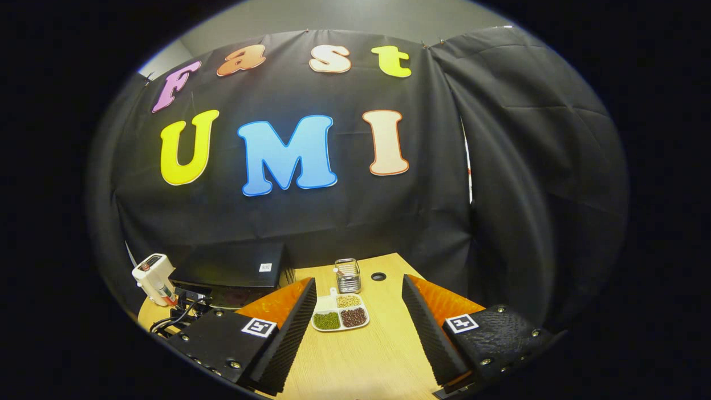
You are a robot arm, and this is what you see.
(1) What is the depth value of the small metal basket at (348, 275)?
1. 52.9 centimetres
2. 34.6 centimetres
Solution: 1. 52.9 centimetres
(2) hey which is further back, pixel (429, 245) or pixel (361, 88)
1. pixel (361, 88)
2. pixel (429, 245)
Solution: 2. pixel (429, 245)
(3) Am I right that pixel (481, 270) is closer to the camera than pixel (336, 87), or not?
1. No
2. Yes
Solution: 1. No
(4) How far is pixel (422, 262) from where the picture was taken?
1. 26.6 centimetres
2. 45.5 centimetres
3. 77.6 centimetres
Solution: 3. 77.6 centimetres
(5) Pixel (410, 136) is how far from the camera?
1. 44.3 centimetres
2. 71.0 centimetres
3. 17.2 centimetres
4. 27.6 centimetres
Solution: 2. 71.0 centimetres
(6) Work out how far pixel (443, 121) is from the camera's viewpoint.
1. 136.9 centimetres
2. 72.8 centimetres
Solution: 2. 72.8 centimetres
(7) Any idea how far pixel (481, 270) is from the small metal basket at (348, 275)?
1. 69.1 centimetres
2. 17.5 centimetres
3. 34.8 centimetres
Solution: 1. 69.1 centimetres
